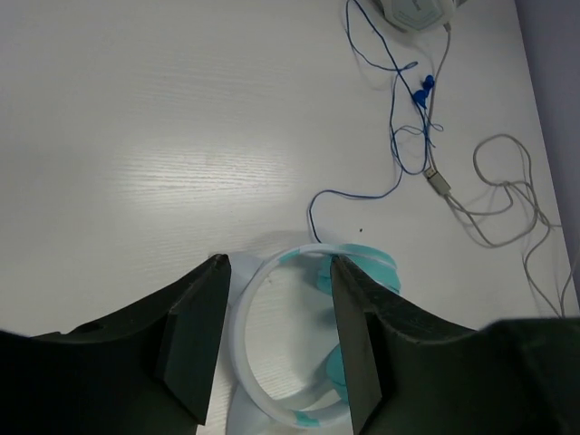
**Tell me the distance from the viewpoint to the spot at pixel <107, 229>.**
It's about 29.2 cm away.

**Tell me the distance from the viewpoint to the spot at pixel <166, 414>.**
It's about 7.9 cm away.

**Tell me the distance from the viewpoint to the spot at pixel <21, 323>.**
It's about 25.3 cm away.

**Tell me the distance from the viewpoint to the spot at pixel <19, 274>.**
It's about 25.7 cm away.

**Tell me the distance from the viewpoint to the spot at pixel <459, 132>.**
It's about 57.1 cm away.

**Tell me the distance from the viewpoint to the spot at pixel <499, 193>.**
It's about 60.5 cm away.

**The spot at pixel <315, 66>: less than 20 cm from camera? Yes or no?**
No

